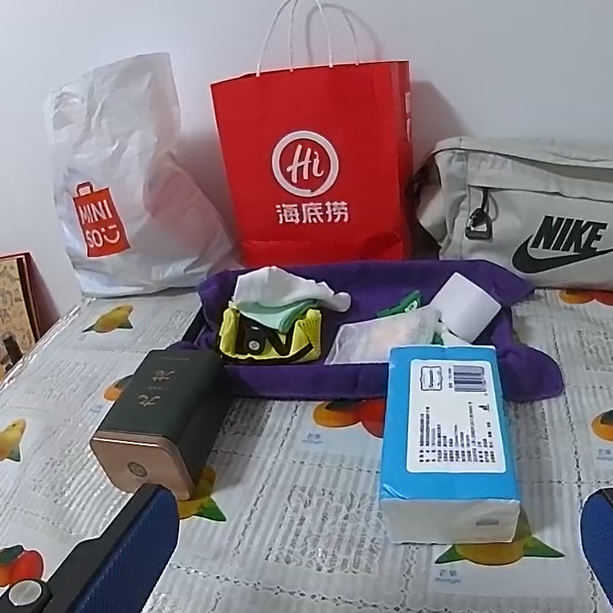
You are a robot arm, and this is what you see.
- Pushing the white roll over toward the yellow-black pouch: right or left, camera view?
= left
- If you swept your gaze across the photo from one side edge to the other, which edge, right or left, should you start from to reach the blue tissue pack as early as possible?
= right
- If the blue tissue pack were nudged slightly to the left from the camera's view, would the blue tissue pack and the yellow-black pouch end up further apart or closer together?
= closer together
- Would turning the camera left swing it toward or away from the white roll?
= away from
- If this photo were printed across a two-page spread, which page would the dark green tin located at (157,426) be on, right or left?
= left
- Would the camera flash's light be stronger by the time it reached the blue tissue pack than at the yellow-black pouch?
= yes
